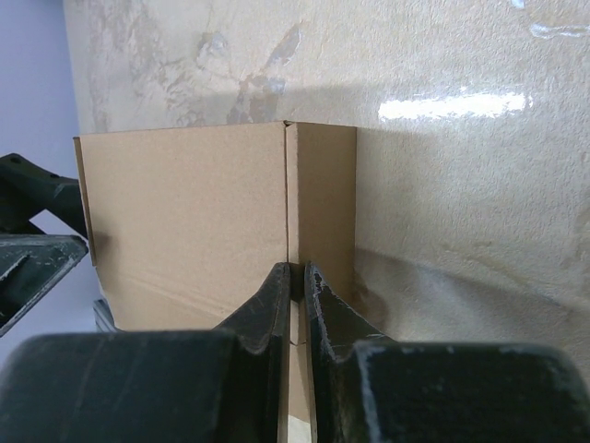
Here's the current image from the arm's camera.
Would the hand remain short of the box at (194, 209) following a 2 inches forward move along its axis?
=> No
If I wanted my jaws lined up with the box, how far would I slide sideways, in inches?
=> Left 2.0 inches
